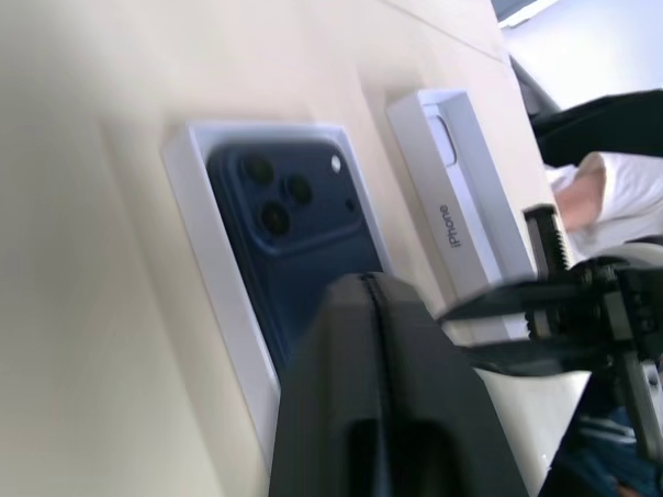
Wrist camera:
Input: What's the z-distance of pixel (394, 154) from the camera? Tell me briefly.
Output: Pixel (394, 154) appears at a camera distance of 0.273m.
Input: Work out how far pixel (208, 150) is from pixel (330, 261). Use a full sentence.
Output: The actual distance between pixel (208, 150) and pixel (330, 261) is close to 0.061m.
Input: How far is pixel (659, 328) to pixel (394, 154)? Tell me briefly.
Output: Pixel (394, 154) lies at a distance from pixel (659, 328) of about 0.164m.
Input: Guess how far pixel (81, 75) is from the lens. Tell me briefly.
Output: The photo places pixel (81, 75) at a depth of 0.133m.
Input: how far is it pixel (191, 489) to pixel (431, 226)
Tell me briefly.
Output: Pixel (431, 226) lies at a distance from pixel (191, 489) of about 0.211m.
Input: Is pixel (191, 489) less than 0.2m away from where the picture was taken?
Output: yes
